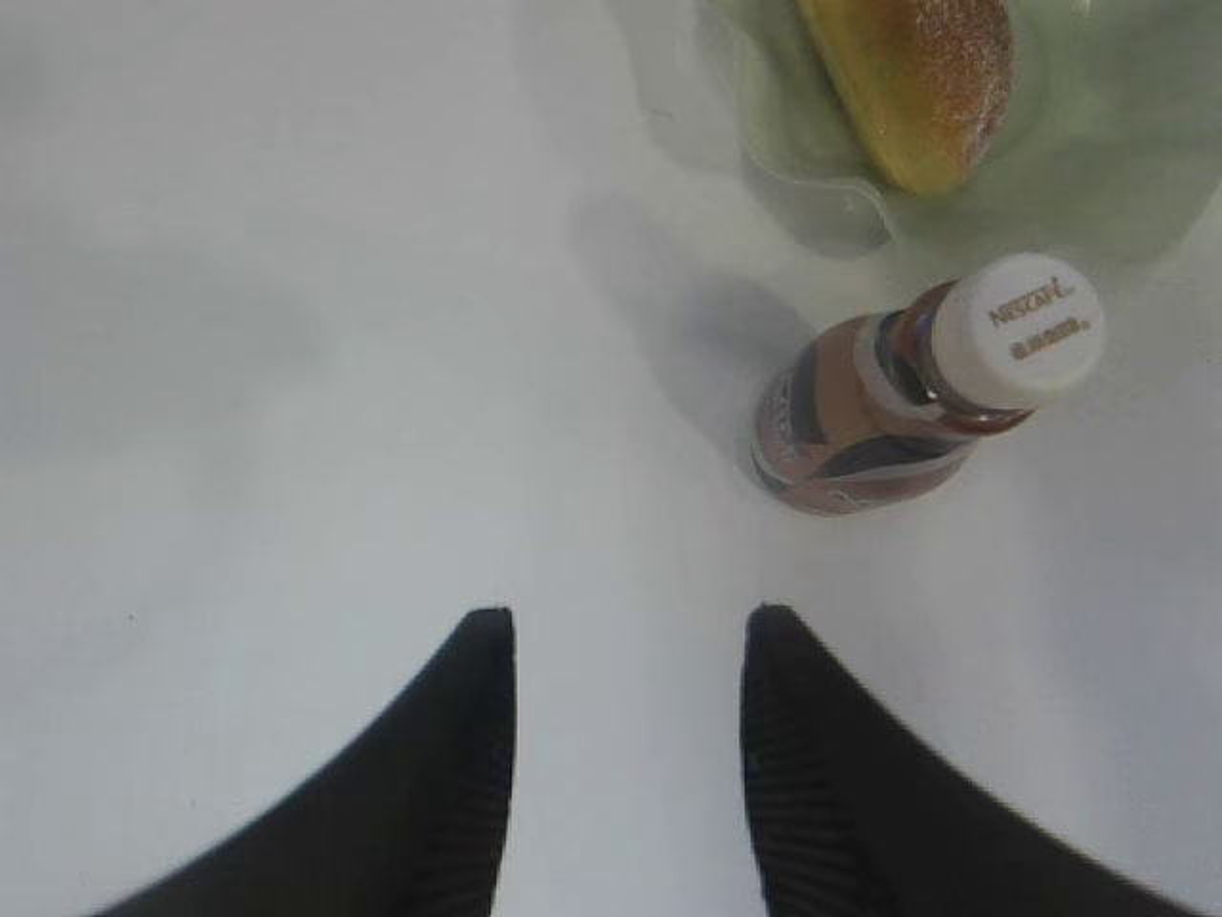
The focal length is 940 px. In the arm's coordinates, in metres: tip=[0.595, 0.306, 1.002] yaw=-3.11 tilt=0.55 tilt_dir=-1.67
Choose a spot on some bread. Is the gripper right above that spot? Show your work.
Bread: at (923, 67)
Spot straight below the gripper: (571, 623)
Gap right in the picture ≈ 0.116 m
Gap up in the picture ≈ 0.188 m
Picture right, in the arm's axes = (cos(yaw), sin(yaw)) = (cos(-3.11), sin(-3.11)) = (-1.000, -0.032)
Picture up, in the arm's axes = (-sin(yaw), cos(yaw)) = (0.032, -1.000)
Move = gap right × picture right + gap up × picture up = 0.116 × (-1.000, -0.032) + 0.188 × (0.032, -1.000) = (-0.110, -0.192) m
Goal = tip + move = (0.595, 0.306) + (-0.110, -0.192) = (0.485, 0.114) m
Length of the move = √((-0.110)² + (-0.192)²) = 0.221 m
Lined up (within 0.02 m)? 0.221 ≥ 0.02, so no
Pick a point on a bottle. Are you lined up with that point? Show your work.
Bottle: at (892, 396)
Spot straight below the gripper: (571, 623)
Gap right in the picture ≈ 0.075 m
Gap up in the picture ≈ 0.060 m
Picture right, in the arm's axes = (cos(yaw), sin(yaw)) = (cos(-3.11), sin(-3.11)) = (-1.000, -0.032)
Picture up, in the arm's axes = (-sin(yaw), cos(yaw)) = (0.032, -1.000)
Move = gap right × picture right + gap up × picture up = 0.075 × (-1.000, -0.032) + 0.060 × (0.032, -1.000) = (-0.073, -0.062) m
Goal = tip + move = (0.595, 0.306) + (-0.073, -0.062) = (0.522, 0.244) m
Length of the move = √((-0.073)² + (-0.062)²) = 0.096 m
Lined up (within 0.02 m)? 0.096 ≥ 0.02, so no
